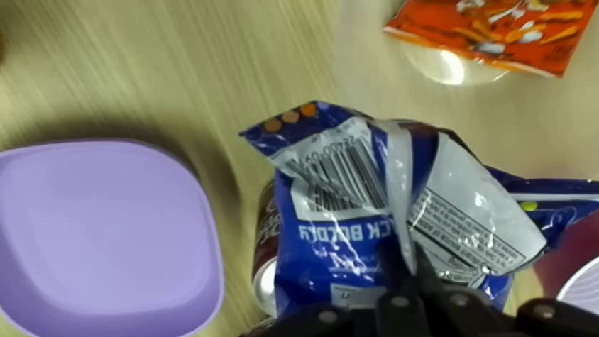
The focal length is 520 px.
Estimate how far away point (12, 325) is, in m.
0.42
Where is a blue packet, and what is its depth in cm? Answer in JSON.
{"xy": [385, 181], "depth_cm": 15.1}
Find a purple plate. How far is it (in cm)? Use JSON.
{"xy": [85, 218], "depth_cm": 40.4}
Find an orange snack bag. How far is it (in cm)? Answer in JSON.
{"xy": [508, 18], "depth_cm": 29.6}
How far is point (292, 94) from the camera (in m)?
0.36
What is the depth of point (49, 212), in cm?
39.9
